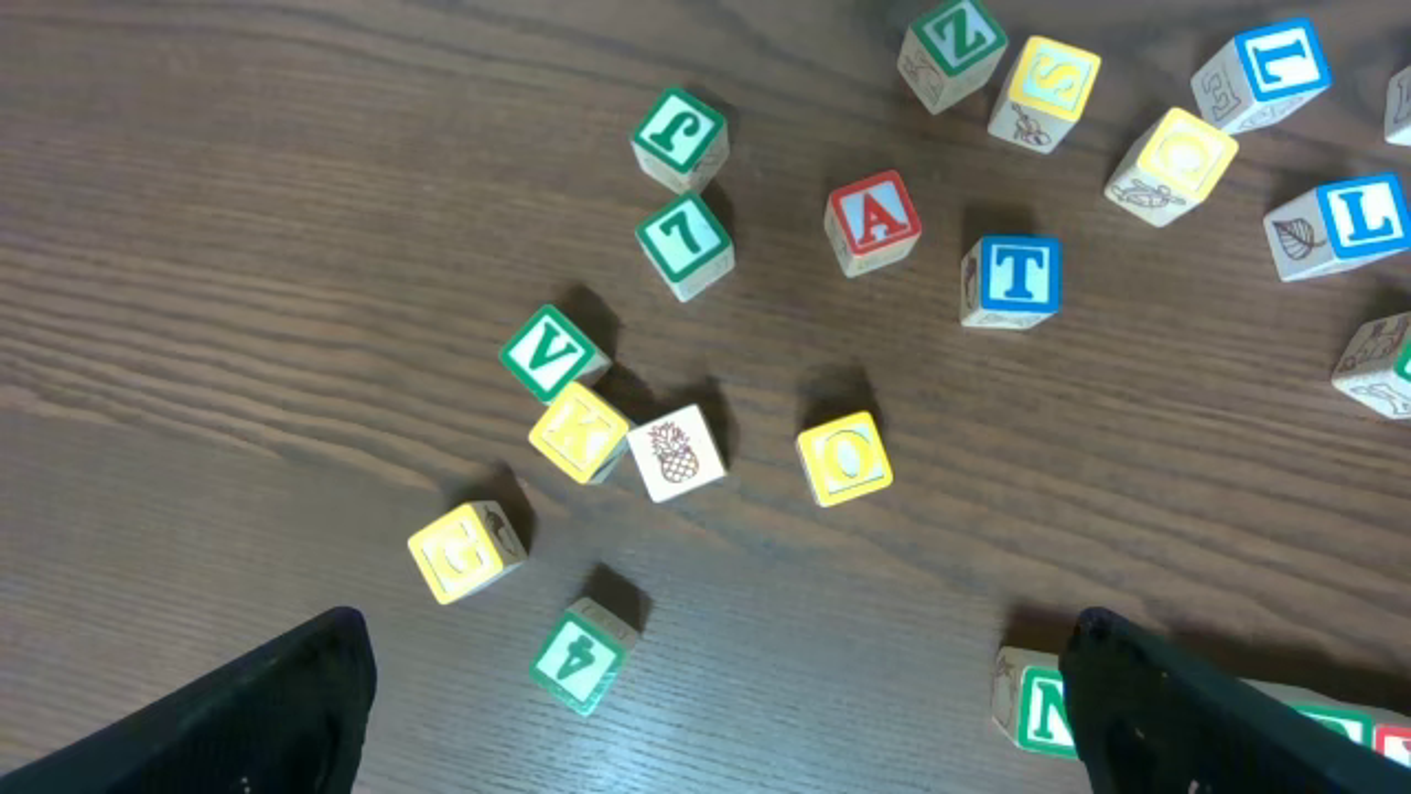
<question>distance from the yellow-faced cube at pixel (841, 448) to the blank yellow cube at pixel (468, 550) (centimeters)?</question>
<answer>Estimated: 15.0 centimeters.</answer>
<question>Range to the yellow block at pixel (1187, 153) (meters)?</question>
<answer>Roughly 0.278 meters.</answer>
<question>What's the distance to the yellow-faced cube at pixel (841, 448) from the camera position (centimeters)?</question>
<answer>27.5 centimeters from the camera.</answer>
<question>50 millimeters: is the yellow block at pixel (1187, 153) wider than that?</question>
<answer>Nope</answer>
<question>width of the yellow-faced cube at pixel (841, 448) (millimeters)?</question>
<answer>31 millimeters or so.</answer>
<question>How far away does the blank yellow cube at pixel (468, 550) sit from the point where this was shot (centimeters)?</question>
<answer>Its depth is about 28.0 centimeters.</answer>
